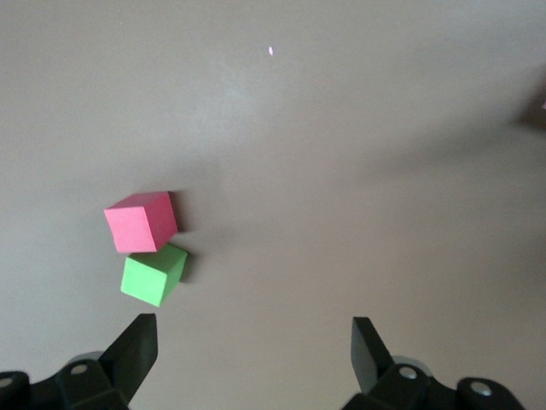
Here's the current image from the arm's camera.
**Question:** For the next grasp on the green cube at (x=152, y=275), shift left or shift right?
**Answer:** left

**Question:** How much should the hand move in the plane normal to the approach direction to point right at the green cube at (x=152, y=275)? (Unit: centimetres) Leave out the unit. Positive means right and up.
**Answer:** [-15.2, -4.8]

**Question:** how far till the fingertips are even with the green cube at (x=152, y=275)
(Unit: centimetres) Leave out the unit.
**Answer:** 26.4

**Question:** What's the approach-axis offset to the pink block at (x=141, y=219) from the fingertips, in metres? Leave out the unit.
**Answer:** 0.242

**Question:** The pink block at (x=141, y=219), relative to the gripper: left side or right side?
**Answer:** left

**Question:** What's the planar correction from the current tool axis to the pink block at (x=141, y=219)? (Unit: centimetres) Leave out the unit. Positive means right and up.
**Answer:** [-15.5, 2.7]

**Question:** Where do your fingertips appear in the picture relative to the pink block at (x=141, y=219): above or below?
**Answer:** below

